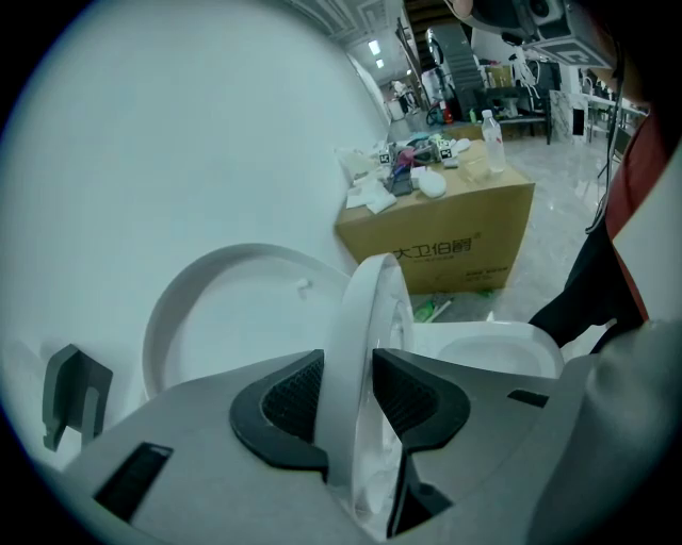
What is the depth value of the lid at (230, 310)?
About 7.2 inches from the camera.

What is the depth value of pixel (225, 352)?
About 6.3 inches from the camera.

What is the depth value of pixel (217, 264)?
About 6.8 inches from the camera.

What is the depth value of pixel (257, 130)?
About 15.5 inches from the camera.

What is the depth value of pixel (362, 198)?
About 28.0 inches from the camera.

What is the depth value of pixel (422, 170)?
About 22.6 inches from the camera.

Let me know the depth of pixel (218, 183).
Approximately 12.0 inches.

